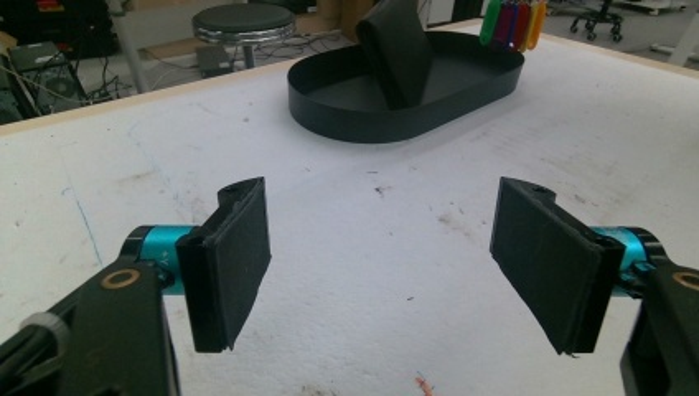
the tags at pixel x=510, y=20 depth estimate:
40.5 cm
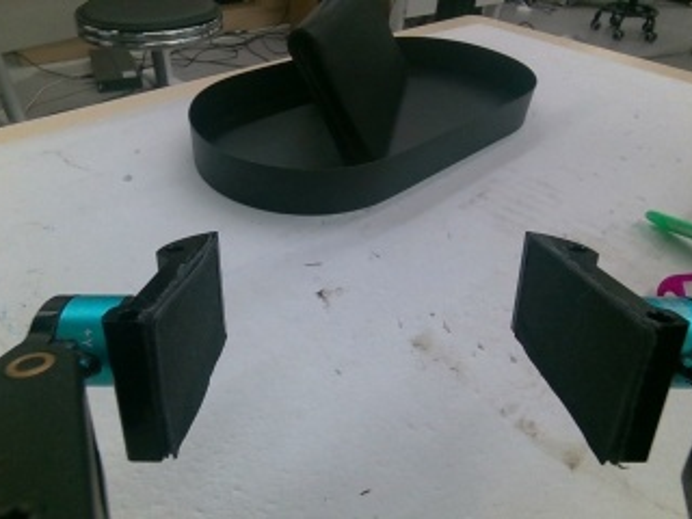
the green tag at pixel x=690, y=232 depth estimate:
27.0 cm
